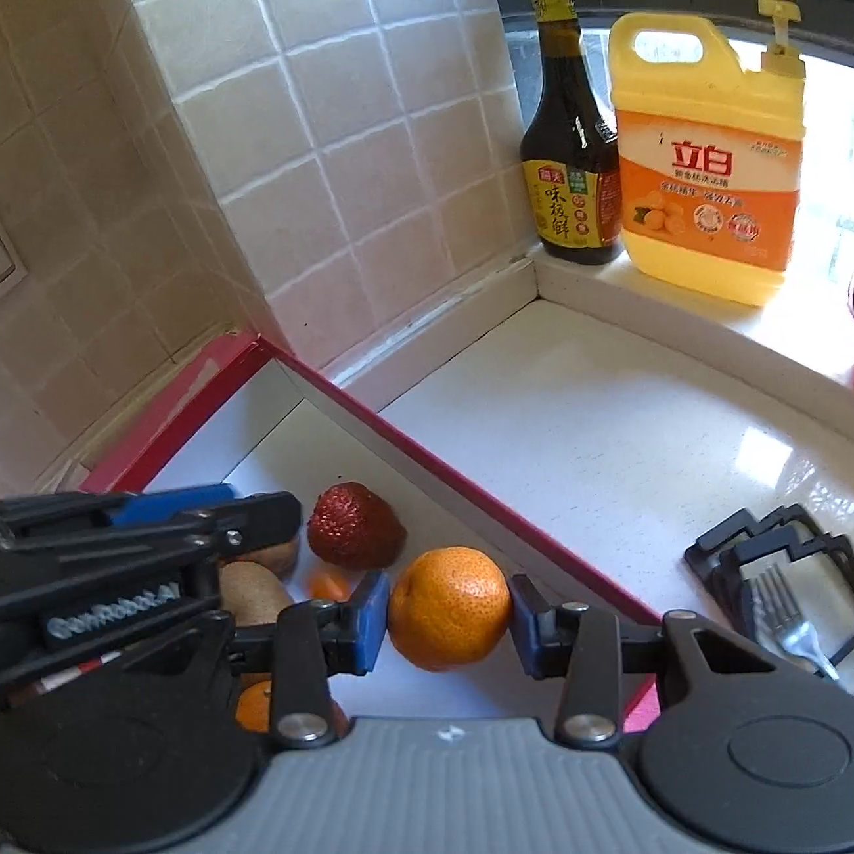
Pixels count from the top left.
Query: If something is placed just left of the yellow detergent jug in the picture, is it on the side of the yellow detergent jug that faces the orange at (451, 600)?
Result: yes
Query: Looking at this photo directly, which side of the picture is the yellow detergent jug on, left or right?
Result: right
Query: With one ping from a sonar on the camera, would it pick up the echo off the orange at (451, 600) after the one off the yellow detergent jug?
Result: no
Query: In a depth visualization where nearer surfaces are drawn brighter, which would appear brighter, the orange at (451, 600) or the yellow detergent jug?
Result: the orange
